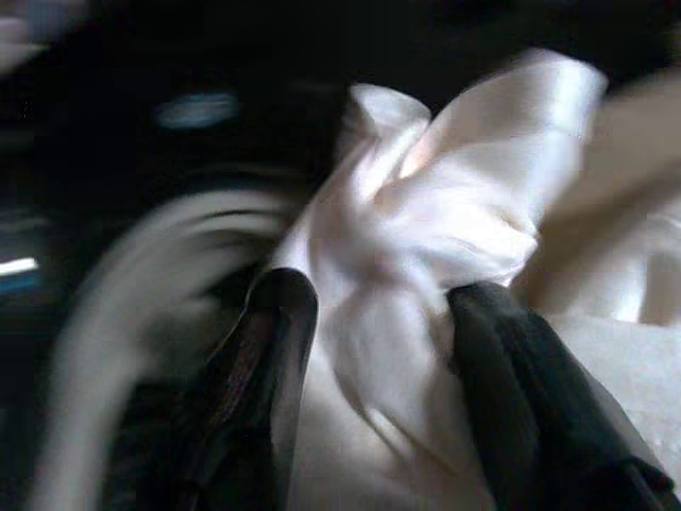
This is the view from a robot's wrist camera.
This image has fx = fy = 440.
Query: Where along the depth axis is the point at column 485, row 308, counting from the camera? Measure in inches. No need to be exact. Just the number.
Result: 3
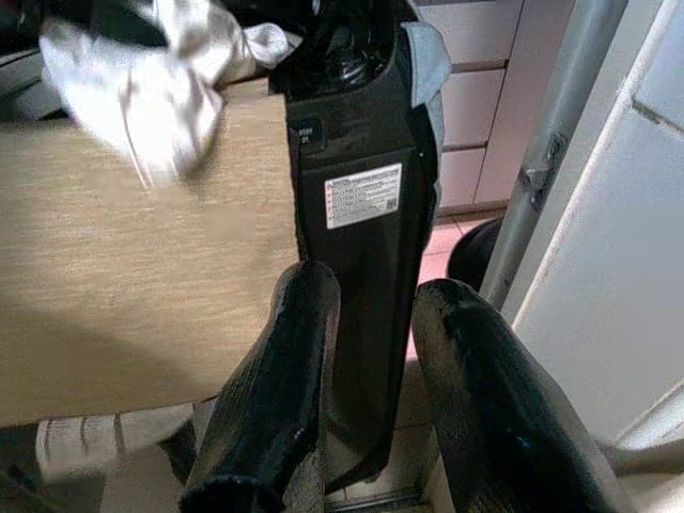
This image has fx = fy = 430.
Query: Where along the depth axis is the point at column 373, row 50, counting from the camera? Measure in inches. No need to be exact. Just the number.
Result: 13
